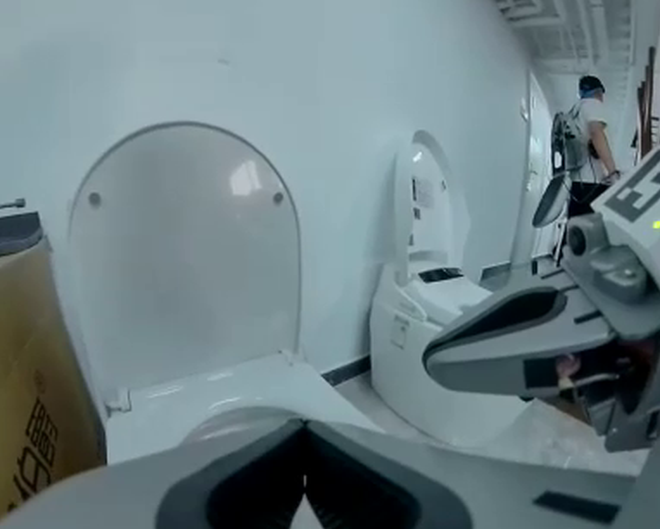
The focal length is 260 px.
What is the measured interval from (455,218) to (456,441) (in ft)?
2.73

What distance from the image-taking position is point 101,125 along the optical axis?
0.39m

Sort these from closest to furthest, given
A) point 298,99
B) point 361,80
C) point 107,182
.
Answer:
point 107,182 < point 298,99 < point 361,80

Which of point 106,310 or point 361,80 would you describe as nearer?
point 106,310

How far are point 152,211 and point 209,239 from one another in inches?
3.55

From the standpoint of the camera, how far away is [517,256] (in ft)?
8.02

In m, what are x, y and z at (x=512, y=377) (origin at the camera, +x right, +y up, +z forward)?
(0.088, -0.051, 0.106)

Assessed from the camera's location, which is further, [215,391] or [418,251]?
[418,251]

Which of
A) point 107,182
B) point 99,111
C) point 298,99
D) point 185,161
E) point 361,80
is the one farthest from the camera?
point 361,80

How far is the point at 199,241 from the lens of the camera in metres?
0.35

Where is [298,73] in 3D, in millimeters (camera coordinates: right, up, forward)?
(-75, 532, 642)

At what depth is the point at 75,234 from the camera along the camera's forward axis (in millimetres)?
242

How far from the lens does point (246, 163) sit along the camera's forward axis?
38.5 cm

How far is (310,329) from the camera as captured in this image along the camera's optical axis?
84.2 centimetres

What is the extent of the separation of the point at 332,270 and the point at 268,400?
21.12 inches

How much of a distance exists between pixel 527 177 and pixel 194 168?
3020 millimetres

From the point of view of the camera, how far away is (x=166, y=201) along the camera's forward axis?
0.31 metres

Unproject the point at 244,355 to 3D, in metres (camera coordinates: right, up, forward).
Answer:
(-0.147, -0.158, 0.418)

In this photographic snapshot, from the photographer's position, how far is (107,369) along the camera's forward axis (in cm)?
27.8

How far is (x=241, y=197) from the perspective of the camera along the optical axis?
384mm

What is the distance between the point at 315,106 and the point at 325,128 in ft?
0.23

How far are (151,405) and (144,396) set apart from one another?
0.067 ft

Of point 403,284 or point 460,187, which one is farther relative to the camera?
point 460,187
